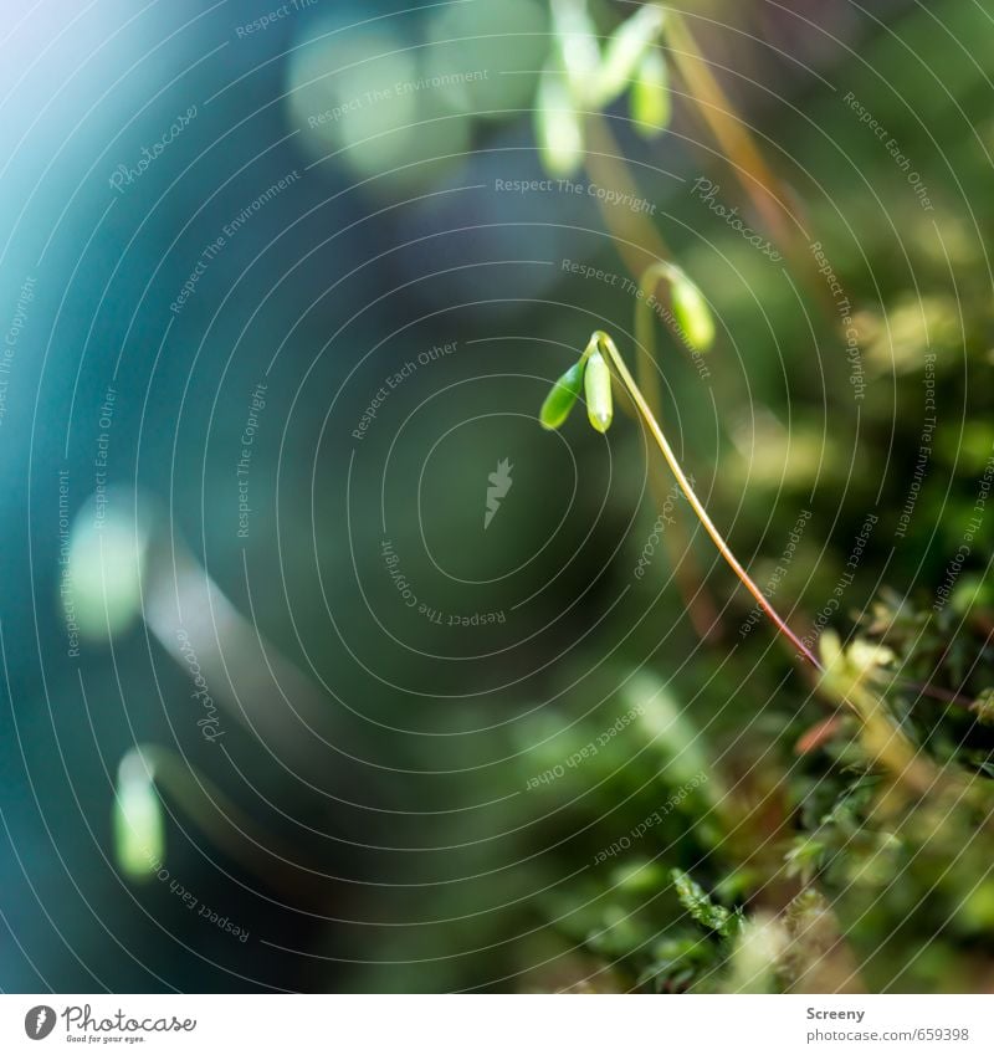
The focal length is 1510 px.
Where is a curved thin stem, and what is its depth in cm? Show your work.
Location: (693, 497)
Edges: (597, 333), (815, 669)
Apparent size = sqrt((815 - 597)^2 + (669 - 333)^2) = 401 px
Real size: about 1.3 cm
Distance from the camera = focal length * real size / apparent size = 1510 * 1.3 / 401 = 4.9 cm
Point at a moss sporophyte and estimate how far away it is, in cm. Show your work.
Location: (599, 418)
Edges: (592, 336), (815, 667)
Apparent size = sqrt((815 - 592)^2 + (667 - 336)^2) = 399 px
Real size: about 1.2 cm
Distance from the camera = focal length * real size / apparent size = 1510 * 1.2 / 399 = 4.5 cm
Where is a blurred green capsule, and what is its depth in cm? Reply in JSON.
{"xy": [137, 820], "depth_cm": 5.0}
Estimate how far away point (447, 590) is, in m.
0.051
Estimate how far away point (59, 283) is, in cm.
5.0
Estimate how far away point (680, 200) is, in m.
0.052
